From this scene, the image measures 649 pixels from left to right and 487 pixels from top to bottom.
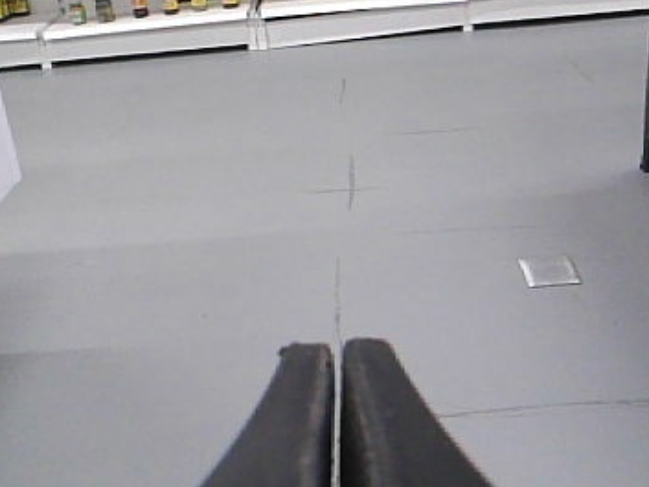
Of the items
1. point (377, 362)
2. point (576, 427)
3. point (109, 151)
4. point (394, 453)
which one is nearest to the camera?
point (394, 453)

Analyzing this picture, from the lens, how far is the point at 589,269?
2.039 m

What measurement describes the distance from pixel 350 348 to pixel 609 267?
202.5cm

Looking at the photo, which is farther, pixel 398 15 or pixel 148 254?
pixel 398 15

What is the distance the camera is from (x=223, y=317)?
6.570 feet

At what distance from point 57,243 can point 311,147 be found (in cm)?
84.6

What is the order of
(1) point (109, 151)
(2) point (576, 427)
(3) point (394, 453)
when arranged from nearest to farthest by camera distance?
1. (3) point (394, 453)
2. (2) point (576, 427)
3. (1) point (109, 151)

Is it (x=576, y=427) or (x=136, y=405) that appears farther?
(x=136, y=405)

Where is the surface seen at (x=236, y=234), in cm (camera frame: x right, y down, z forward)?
(-23.0, -2.4, 236.2)

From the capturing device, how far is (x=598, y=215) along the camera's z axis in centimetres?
226.6

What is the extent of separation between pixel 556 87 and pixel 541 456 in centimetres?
189.5

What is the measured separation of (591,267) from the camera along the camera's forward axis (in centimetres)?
204.6

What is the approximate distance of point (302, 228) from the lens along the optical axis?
7.703 ft

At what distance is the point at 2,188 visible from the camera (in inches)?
72.64

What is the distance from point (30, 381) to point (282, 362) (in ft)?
6.111

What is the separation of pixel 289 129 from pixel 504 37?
1.232 meters

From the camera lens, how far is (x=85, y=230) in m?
2.466

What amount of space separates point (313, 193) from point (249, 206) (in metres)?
0.184

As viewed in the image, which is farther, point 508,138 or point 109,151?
point 109,151

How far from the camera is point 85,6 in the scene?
422.2cm

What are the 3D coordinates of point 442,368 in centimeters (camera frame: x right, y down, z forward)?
(22.4, 23.9, 176.3)

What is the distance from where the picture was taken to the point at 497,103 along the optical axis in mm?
3064

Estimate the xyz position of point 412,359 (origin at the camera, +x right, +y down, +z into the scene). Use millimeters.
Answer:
(172, 227, 1802)
